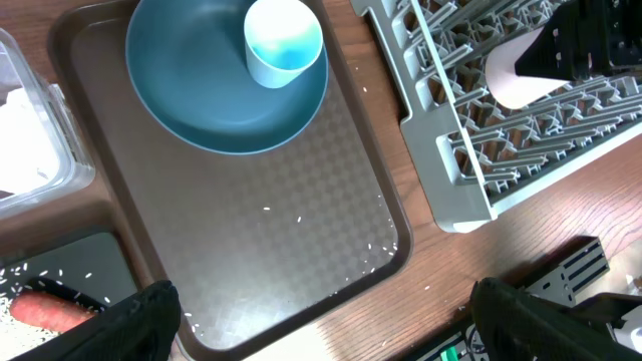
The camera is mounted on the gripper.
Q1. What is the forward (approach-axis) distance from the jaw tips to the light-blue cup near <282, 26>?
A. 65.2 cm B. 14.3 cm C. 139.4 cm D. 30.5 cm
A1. D

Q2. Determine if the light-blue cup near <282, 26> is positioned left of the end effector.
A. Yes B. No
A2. A

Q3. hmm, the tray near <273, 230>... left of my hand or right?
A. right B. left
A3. B

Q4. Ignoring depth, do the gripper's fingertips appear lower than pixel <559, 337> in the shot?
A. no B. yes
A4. A

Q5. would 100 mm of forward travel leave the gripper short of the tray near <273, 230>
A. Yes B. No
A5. A

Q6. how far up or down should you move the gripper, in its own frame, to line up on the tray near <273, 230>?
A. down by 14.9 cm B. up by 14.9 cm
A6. A

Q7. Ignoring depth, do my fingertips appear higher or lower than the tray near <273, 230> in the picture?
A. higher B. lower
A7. B

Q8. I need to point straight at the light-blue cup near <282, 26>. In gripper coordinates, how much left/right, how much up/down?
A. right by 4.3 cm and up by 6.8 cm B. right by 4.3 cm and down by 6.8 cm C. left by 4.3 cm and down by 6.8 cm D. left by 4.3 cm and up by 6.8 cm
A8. D

